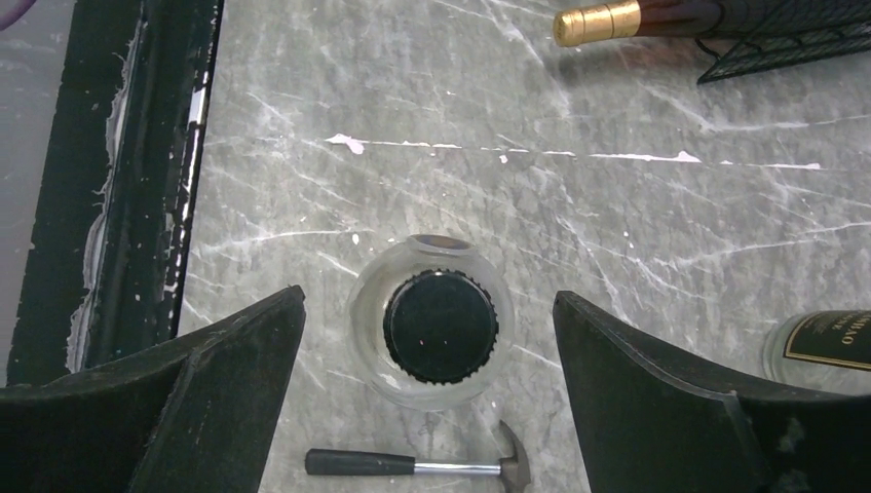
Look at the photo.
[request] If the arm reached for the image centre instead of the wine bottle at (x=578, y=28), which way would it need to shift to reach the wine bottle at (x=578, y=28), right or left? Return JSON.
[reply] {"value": "right"}
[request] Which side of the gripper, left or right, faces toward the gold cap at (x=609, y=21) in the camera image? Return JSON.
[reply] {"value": "right"}
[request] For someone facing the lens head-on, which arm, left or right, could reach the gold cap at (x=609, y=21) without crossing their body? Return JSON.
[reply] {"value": "left"}
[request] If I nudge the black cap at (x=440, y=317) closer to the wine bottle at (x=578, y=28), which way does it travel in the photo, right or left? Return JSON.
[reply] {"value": "right"}
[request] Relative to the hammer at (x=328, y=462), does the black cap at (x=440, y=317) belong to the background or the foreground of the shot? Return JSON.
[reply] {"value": "the foreground"}
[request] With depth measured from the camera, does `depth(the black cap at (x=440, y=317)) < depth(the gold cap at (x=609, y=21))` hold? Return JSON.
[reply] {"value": "yes"}
